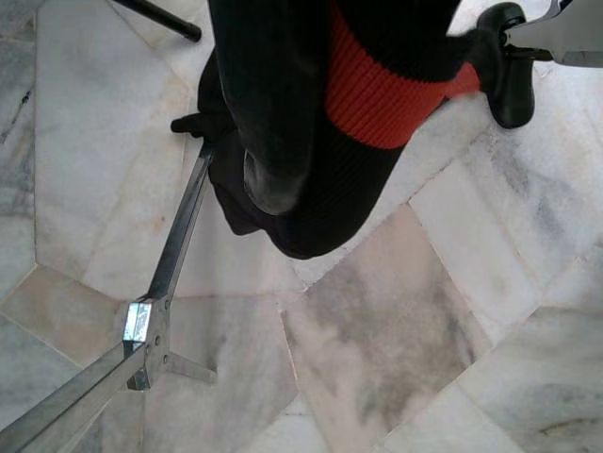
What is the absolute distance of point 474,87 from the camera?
585 mm

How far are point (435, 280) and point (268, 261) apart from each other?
282mm

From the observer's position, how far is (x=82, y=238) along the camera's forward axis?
616 millimetres

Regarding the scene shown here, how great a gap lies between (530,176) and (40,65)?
80.7 centimetres

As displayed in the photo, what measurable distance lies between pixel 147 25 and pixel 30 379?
0.611 metres

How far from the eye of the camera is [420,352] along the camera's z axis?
64.4 cm

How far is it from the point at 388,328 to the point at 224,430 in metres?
0.332

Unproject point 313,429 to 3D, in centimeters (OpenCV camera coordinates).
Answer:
(2.1, 34.3, 65.3)

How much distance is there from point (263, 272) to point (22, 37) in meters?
0.527

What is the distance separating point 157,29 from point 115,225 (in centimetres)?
31.5

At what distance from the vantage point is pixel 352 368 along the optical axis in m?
0.645

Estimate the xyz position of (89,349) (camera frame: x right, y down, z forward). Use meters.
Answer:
(-0.354, 0.196, 0.629)

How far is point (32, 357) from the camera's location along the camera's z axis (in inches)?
24.76

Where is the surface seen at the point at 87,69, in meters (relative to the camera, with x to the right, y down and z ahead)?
(-0.338, -0.257, 0.592)

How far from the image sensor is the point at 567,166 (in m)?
0.615

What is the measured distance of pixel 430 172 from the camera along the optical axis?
614mm

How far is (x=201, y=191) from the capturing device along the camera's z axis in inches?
19.54

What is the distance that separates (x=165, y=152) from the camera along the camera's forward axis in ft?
1.985
